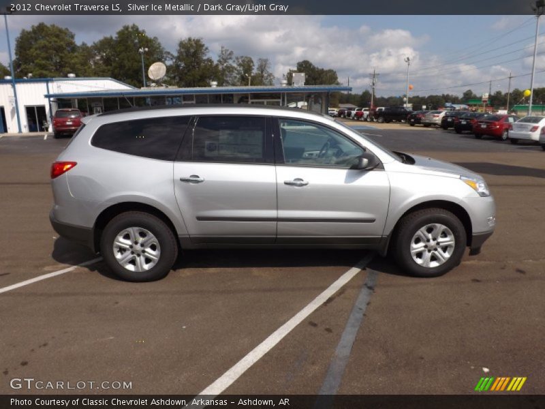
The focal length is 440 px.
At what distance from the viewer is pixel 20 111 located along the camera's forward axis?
37500mm

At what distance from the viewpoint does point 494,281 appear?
182 inches

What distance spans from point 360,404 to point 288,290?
5.77 feet

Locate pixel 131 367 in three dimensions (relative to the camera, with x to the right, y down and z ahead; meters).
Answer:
(-1.01, 1.16, 3.14)

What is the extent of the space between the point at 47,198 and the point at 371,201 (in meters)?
7.07

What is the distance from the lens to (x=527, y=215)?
24.2 feet

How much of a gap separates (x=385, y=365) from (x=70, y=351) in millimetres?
2350

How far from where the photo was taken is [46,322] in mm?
3771

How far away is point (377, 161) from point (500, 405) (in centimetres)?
241

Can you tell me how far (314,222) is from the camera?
4.46m

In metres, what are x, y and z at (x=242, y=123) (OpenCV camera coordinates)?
(-0.31, -0.83, 4.54)

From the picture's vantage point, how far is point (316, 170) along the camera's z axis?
14.5 feet

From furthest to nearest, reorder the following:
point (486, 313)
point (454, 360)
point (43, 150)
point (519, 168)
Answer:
point (43, 150) > point (519, 168) > point (486, 313) > point (454, 360)

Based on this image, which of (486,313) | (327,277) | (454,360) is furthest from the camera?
(327,277)

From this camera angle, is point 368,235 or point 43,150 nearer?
point 368,235

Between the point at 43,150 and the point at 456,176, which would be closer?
the point at 456,176

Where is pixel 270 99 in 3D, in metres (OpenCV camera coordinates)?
(-0.18, -7.78, 32.59)

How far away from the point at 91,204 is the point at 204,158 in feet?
4.03

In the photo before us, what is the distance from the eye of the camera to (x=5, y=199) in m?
8.81

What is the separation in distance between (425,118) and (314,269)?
121 feet

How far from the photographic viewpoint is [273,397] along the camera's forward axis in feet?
9.29

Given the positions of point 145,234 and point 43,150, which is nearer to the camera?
point 145,234

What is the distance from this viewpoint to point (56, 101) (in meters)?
37.3
